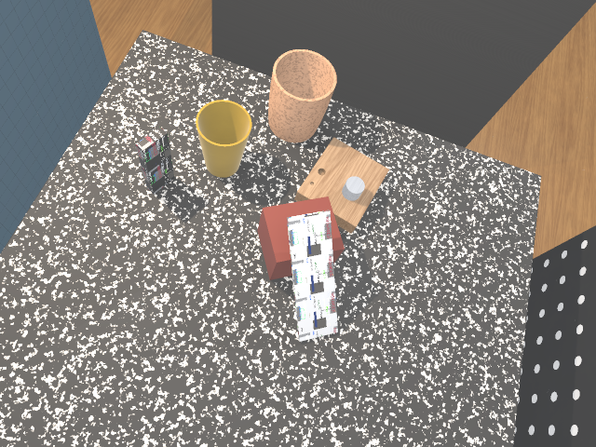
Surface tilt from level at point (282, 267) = 90 degrees
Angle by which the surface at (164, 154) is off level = 90 degrees
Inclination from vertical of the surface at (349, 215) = 89 degrees
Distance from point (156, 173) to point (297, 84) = 27cm
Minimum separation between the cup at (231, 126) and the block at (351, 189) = 10cm
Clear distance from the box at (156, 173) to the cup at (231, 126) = 4cm
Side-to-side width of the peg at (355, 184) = 3cm
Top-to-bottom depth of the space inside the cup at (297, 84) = 11cm
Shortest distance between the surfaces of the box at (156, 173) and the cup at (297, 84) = 17cm
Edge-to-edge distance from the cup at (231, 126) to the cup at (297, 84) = 6cm
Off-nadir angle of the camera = 25 degrees
